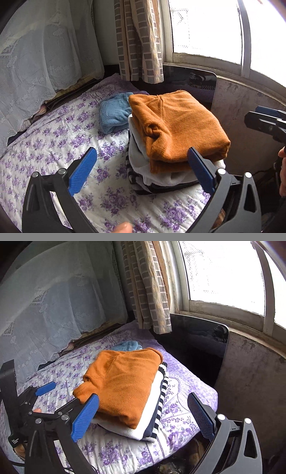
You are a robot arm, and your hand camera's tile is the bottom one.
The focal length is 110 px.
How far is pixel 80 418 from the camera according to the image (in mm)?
68

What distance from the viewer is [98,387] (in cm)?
21.6

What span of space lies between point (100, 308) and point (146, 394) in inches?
33.71

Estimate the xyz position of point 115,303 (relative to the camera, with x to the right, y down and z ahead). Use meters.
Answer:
(-0.243, -0.512, 0.831)

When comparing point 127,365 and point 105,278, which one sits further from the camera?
point 105,278

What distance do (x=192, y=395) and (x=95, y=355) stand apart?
68.8 cm

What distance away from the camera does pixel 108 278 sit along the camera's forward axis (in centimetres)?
70.9

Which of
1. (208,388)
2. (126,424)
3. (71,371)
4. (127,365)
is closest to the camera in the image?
(126,424)

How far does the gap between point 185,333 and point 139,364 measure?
1.549 ft

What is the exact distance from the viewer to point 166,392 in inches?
14.43

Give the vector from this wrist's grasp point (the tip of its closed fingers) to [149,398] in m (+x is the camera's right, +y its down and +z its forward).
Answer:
(0.010, 0.036, 0.089)

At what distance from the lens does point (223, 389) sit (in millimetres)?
486

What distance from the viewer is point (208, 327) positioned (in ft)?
1.432

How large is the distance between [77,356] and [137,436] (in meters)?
0.709

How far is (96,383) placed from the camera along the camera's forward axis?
216 millimetres

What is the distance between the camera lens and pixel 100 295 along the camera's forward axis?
73.4cm

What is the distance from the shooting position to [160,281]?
0.421 meters

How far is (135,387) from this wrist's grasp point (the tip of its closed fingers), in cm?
5.4

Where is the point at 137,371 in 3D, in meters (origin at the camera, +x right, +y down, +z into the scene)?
(-0.013, 0.017, 0.214)

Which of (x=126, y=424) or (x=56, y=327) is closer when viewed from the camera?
(x=126, y=424)

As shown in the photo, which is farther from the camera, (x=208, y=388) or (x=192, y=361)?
(x=192, y=361)

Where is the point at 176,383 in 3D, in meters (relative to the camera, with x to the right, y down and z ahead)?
(0.120, 0.074, 0.385)

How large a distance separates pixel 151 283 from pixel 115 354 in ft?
1.263

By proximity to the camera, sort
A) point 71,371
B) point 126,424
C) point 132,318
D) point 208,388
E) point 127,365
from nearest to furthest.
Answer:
point 126,424
point 127,365
point 208,388
point 71,371
point 132,318

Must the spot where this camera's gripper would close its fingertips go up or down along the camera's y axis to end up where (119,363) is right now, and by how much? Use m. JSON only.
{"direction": "up", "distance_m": 0.035}

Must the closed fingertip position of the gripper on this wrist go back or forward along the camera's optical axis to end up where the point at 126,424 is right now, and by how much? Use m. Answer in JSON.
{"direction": "forward", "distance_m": 0.034}

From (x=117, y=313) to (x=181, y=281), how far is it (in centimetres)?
59.4
